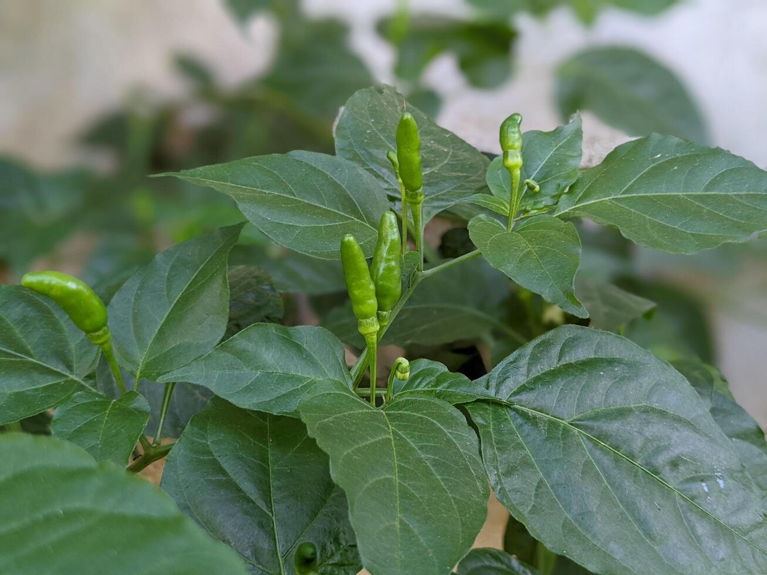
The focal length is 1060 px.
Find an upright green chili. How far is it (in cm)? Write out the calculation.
Location: (362, 298)
Opposite edges: (350, 234), (374, 404)
Span in pixels = √((374 − 350)² + (404 − 234)²) = 172 px
Actual span ≈ 4.1 cm
Depth = focal length × actual span ÷ span in pixels = 1060 × 4.1 ÷ 172 = 25.3 cm
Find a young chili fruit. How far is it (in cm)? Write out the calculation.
Location: (387, 267)
Opposite edges: (386, 325), (387, 210)
Span in pixels = √((387 − 386)² + (325 − 210)²) = 115 px
Actual span ≈ 2.8 cm
Depth = focal length × actual span ÷ span in pixels = 1060 × 2.8 ÷ 115 = 25.8 cm
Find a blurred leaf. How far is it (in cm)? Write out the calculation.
Location: (436, 149)
Opposite edges: (344, 110), (479, 190)
Span in pixels = √((479 − 344)² + (190 − 110)²) = 157 px
Actual span ≈ 4.6 cm
Depth = focal length × actual span ÷ span in pixels = 1060 × 4.6 ÷ 157 = 31.1 cm
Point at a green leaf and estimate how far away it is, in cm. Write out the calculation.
Location: (300, 199)
Opposite edges: (167, 175), (379, 217)
Span in pixels = √((379 − 167)² + (217 − 175)²) = 216 px
Actual span ≈ 5.7 cm
Depth = focal length × actual span ÷ span in pixels = 1060 × 5.7 ÷ 216 = 28.0 cm
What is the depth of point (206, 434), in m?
0.261
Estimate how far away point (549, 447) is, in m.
0.263
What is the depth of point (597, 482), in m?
0.256
